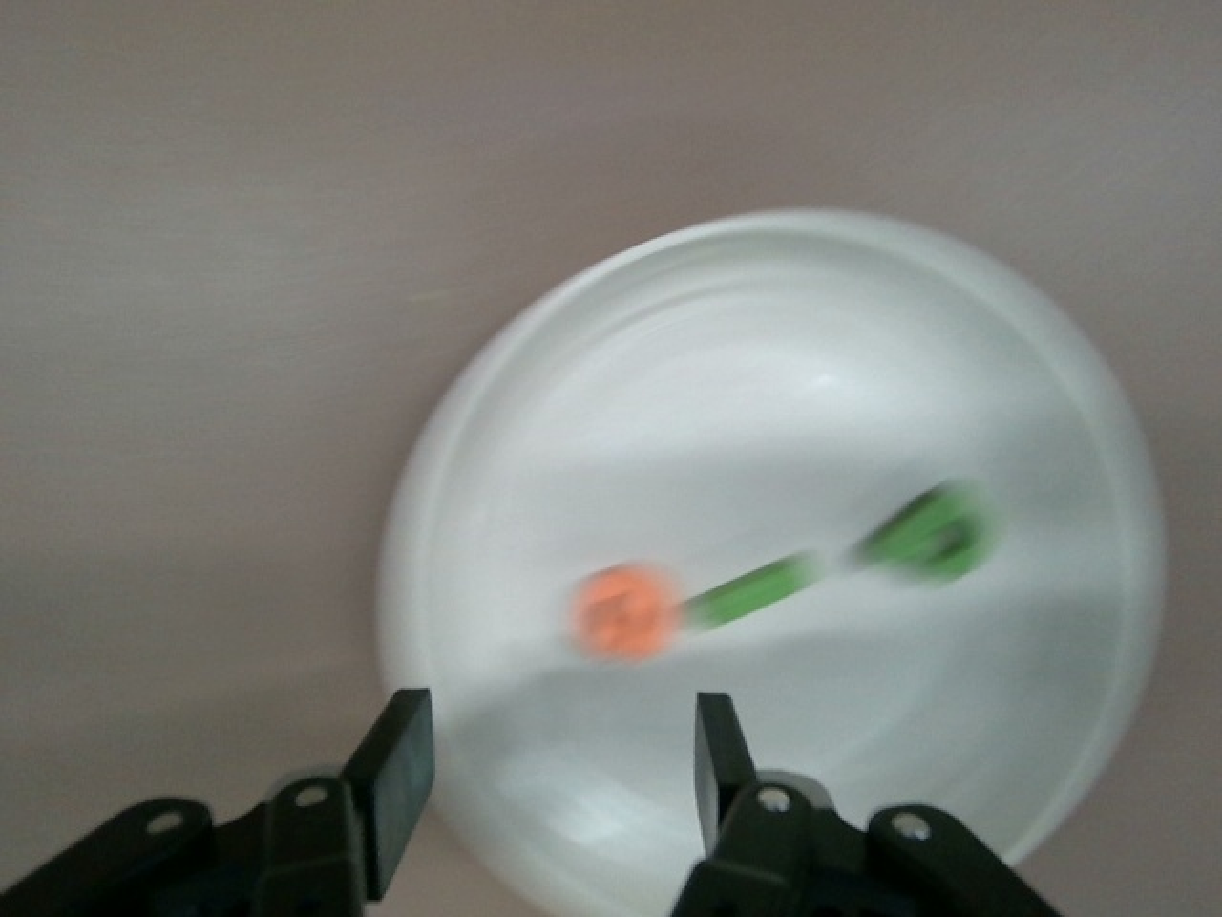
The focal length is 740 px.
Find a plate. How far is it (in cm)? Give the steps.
Location: (863, 467)
Edge pixels: (715, 221), (798, 771)
Apparent size = √((798 − 715)² + (771 − 221)²) = 556 px
Real size ≈ 15.8 cm
Distance = focal length × real size / apparent size = 740 × 15.8 / 556 = 21.0 cm
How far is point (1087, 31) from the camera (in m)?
0.21
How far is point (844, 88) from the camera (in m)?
0.20
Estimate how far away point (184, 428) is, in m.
0.21
